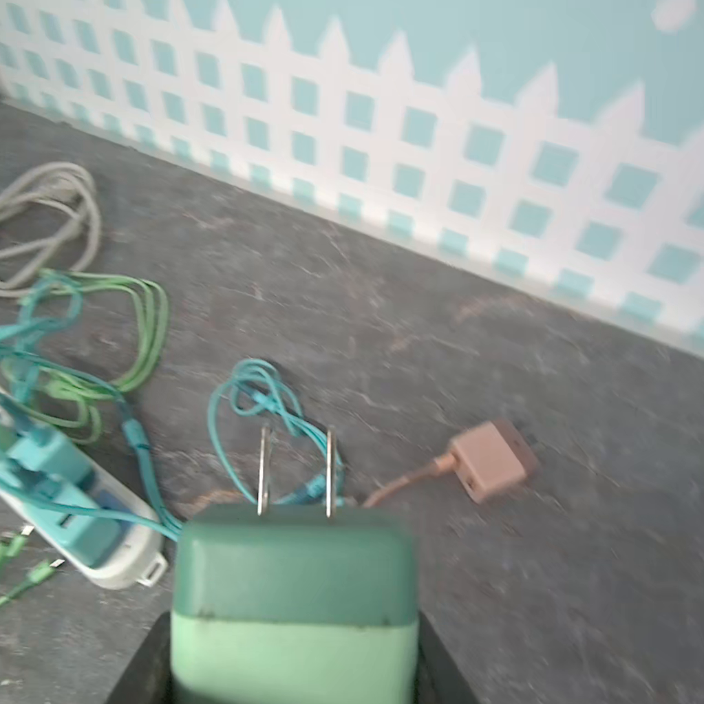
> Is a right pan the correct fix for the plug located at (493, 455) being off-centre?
yes
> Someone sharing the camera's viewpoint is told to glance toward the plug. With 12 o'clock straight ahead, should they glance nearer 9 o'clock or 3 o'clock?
3 o'clock
